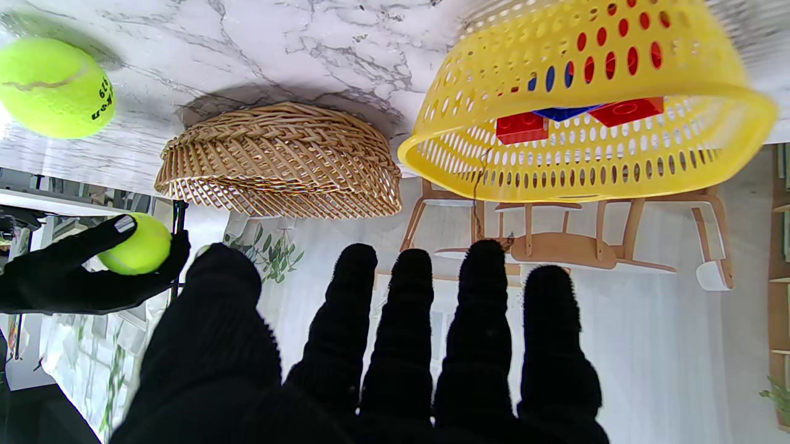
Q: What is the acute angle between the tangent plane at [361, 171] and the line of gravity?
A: 2 deg.
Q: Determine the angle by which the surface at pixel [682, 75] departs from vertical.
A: 20 deg.
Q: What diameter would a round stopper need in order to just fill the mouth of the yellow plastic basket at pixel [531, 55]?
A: 0.169 m.
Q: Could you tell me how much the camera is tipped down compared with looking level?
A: 8 deg.
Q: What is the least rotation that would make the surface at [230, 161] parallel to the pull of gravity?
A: 9 deg.
